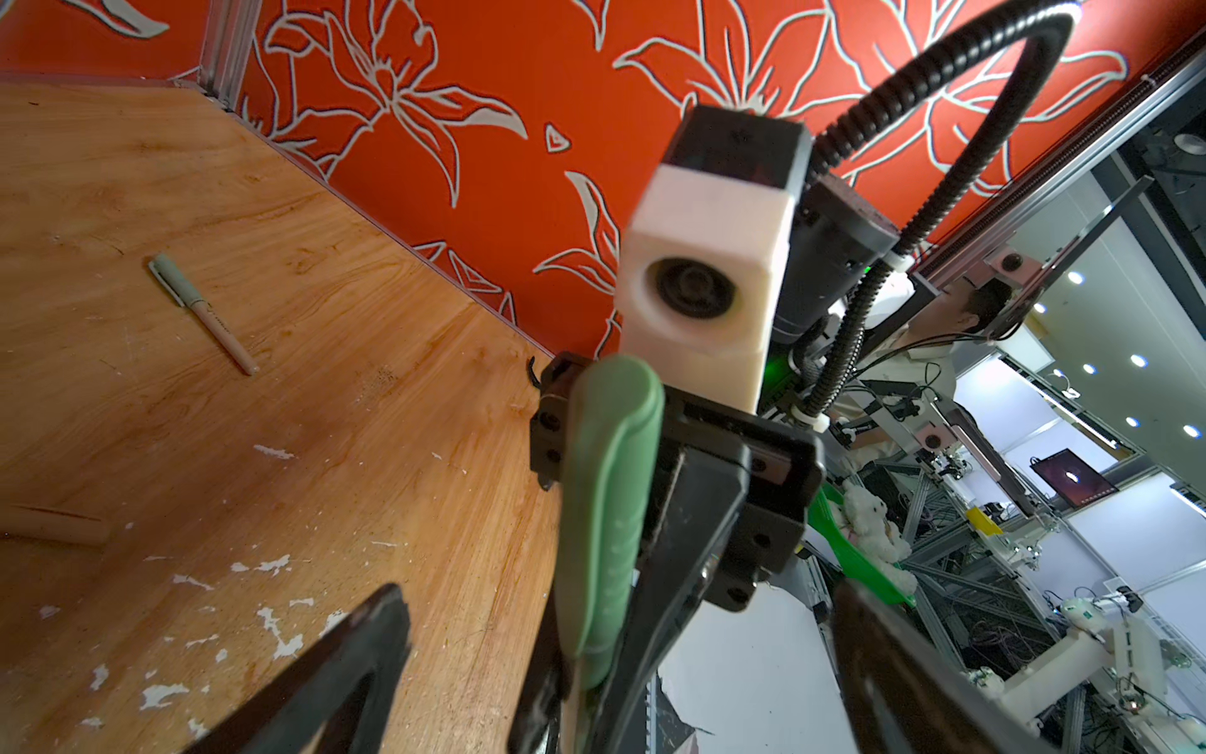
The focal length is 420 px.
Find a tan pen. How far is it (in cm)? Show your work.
Pixel: (165, 271)
Endpoints: (154, 258), (255, 372)
Size in pixels = √((255 − 154)² + (372 − 258)²) = 152 px
Actual size ≈ 13.4 cm
Distance = focal length × actual size ÷ size in pixels = 420 × 13.4 ÷ 152 = 37.0 cm
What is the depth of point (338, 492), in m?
0.37
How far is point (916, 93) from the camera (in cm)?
11.0
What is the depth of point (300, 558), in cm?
31.8
